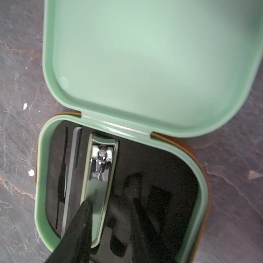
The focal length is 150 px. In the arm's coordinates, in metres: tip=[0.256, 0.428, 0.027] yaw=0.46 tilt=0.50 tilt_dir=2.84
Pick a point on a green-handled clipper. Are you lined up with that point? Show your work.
Green-handled clipper: pixel (100, 173)
Going straight down, the gripper lands at: (113, 210)
Gap right in the picture ≈ -0.007 m
Gap up in the picture ≈ 0.024 m
Picture right, in the arm's axes = (cos(yaw), sin(yaw)) = (cos(0.46), sin(0.46)) = (0.896, 0.444)
Picture up, in the arm's axes = (-sin(yaw), cos(yaw)) = (-0.444, 0.896)
Move = gap right × picture right + gap up × picture up = -0.007 × (0.896, 0.444) + 0.024 × (-0.444, 0.896) = (-0.017, 0.018) m
New position = tip + move = (0.256, 0.428) + (-0.017, 0.018) = (0.239, 0.446) m
Distance to move = √((-0.017)² + 0.018²) = 0.025 m
Lined up (within 0.02 m)? 0.025 ≥ 0.02, so no
